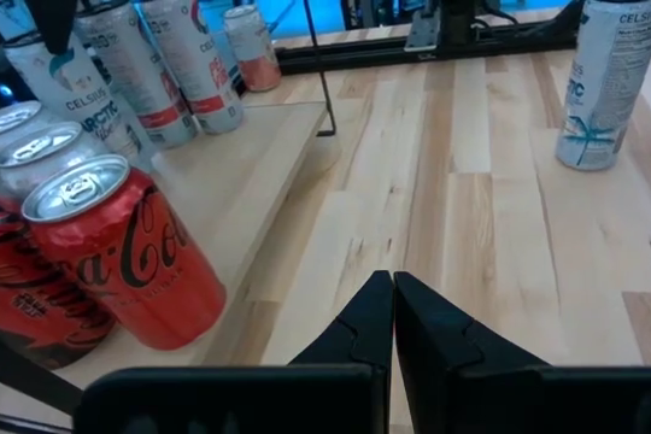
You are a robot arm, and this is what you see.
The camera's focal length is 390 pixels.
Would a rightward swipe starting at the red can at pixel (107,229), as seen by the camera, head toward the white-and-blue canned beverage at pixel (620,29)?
yes
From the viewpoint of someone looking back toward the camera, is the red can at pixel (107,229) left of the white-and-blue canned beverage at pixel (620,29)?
no
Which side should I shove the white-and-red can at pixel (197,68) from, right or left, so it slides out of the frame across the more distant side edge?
left
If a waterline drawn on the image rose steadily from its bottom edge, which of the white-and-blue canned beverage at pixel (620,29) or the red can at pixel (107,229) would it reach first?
the red can
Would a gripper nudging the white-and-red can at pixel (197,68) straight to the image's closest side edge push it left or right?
left
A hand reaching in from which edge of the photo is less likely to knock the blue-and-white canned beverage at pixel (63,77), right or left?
right
